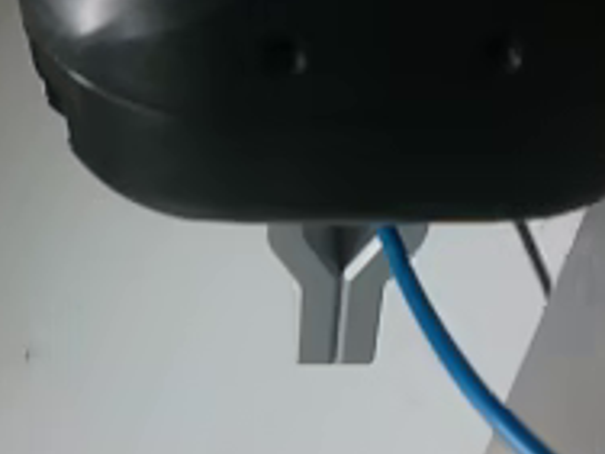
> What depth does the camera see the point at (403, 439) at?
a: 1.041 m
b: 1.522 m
a
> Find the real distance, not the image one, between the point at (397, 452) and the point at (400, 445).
0.008 m
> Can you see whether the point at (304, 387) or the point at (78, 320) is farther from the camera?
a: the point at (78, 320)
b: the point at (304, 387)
a
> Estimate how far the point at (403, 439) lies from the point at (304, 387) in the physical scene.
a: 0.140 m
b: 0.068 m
a
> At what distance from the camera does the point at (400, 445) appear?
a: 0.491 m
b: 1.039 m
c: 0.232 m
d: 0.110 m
b
